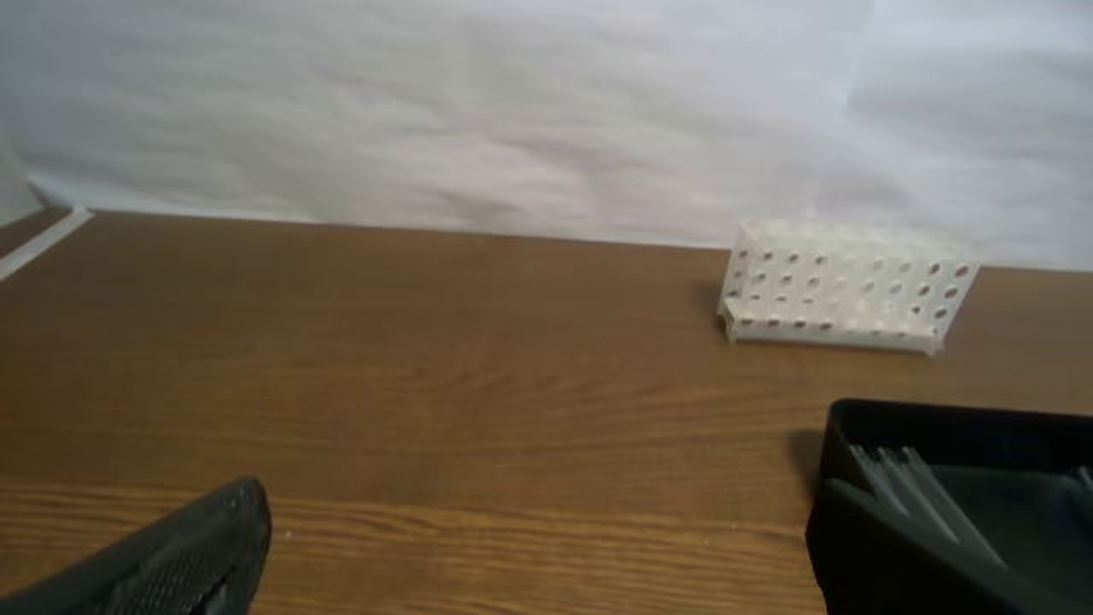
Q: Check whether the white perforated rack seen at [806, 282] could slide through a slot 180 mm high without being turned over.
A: Yes
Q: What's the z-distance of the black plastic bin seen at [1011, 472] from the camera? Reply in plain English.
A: That's 342 mm.
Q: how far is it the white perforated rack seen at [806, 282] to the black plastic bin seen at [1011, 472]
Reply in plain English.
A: My estimate is 176 mm.
